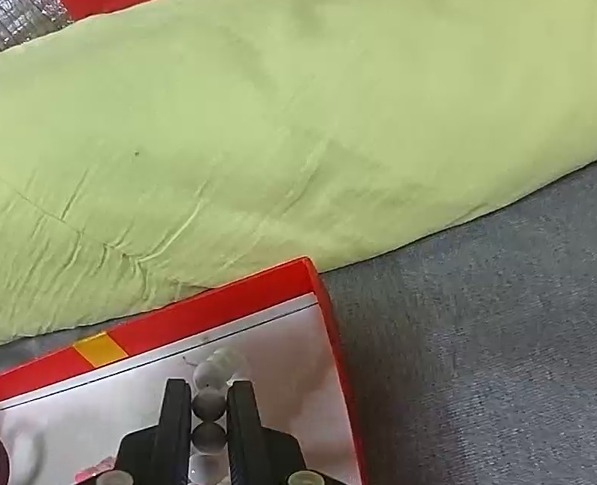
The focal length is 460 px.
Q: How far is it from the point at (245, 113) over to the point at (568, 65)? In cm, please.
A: 14.9 cm.
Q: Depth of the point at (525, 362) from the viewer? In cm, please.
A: 16.6 cm.
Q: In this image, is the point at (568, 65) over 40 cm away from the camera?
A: No.
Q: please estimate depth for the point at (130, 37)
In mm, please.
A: 224 mm.
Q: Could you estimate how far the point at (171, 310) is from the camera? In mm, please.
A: 214 mm.
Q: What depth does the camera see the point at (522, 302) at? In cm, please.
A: 18.3 cm.
